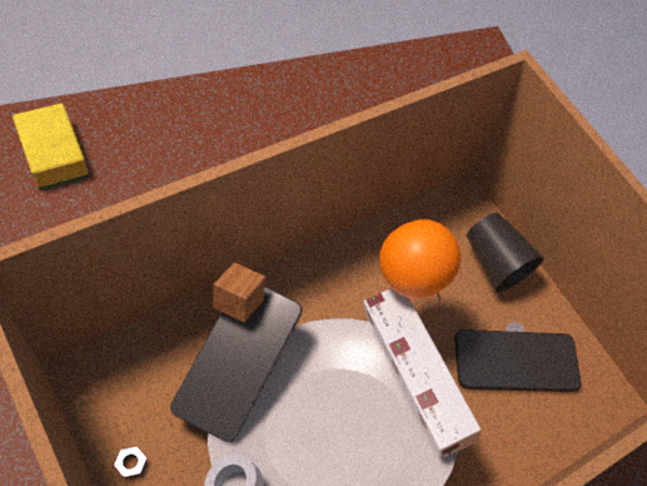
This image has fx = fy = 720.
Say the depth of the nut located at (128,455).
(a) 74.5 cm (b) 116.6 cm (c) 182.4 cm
a
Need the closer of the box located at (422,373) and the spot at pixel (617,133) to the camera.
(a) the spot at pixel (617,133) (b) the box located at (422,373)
b
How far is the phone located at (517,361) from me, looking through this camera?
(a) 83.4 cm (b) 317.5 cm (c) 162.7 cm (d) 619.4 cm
a
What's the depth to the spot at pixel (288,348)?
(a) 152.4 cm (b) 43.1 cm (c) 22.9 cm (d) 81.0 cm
d
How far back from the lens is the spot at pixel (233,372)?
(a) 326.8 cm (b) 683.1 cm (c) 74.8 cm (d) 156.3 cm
c
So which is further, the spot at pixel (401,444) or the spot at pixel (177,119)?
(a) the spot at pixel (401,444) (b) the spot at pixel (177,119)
b
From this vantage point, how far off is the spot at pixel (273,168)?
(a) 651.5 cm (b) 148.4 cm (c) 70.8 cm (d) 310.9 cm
c
